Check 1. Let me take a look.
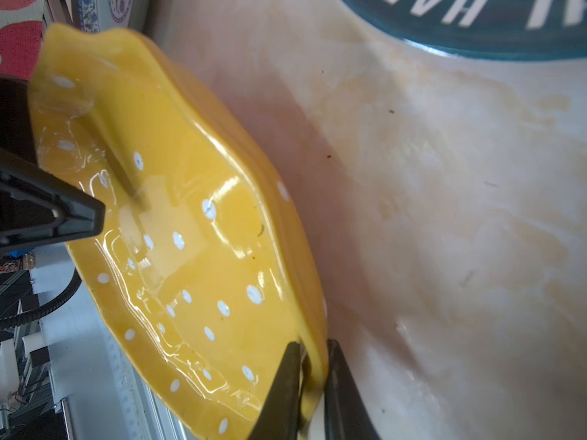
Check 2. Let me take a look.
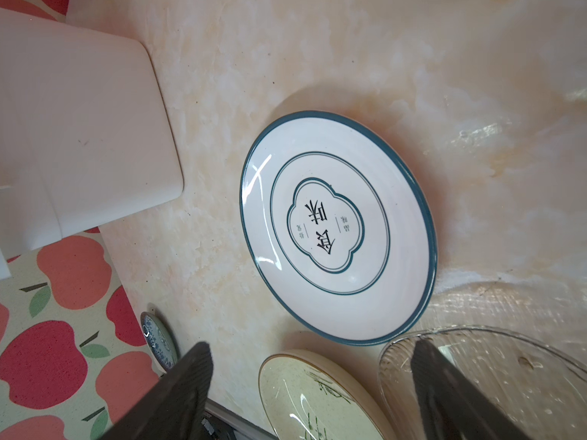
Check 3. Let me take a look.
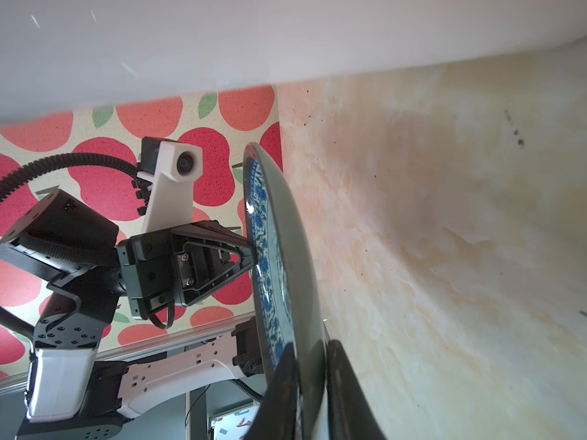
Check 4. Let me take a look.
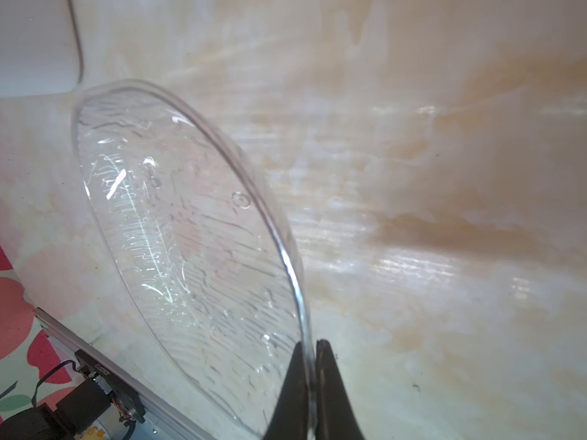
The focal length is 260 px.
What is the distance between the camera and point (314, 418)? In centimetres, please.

approx. 7.1 cm

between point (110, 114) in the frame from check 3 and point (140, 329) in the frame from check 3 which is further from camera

point (140, 329) in the frame from check 3

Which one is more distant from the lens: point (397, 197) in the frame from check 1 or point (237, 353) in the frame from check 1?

point (237, 353) in the frame from check 1

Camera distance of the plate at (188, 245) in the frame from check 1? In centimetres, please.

approx. 15.1 cm

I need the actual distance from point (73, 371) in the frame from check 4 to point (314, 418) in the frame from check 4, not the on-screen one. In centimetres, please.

approx. 86.9 cm

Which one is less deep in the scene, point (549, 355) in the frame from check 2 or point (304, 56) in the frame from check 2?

point (549, 355) in the frame from check 2

